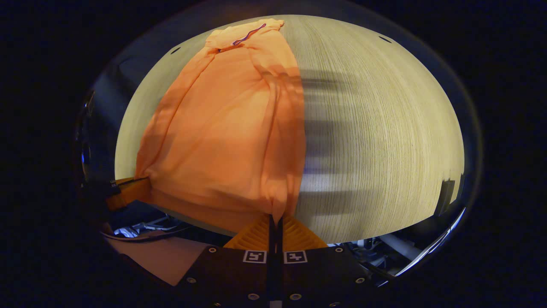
Work out how far the shirt @ (222, 137) is from the camera's viewpoint. 150 mm
What is the direct line distance between the spot at pixel (231, 130) and the shirt @ (222, 137)? 14 mm
please estimate depth for the spot at pixel (180, 93) 171 mm
Tell me the distance between the spot at pixel (247, 93) and the spot at pixel (196, 104). 80 mm
Which object has the greater depth, the spot at pixel (341, 214) or the spot at pixel (247, 93)? the spot at pixel (247, 93)
